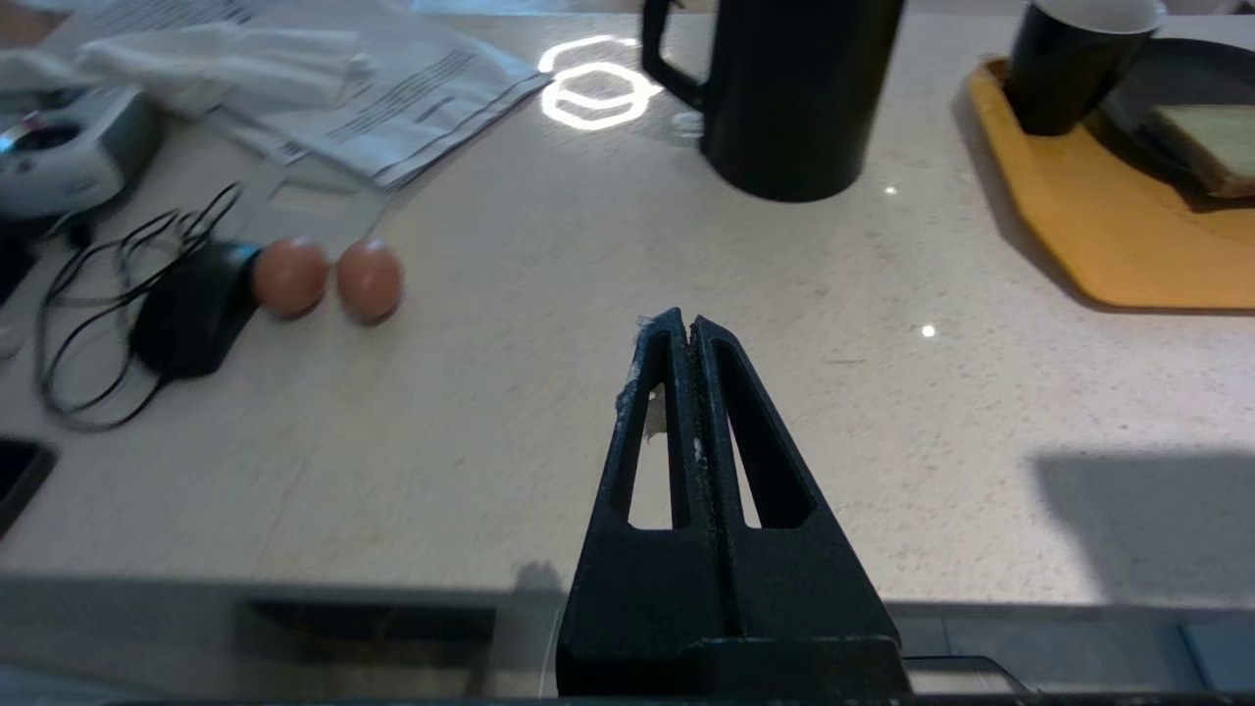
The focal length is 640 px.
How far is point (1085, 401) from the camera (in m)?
0.40
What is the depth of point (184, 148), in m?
0.56
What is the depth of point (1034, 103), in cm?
52.2
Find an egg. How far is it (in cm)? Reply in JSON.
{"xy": [368, 268], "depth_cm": 42.6}
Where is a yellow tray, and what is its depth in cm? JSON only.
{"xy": [1152, 256], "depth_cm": 46.5}
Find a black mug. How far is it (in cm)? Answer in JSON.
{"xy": [1082, 37], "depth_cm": 46.9}
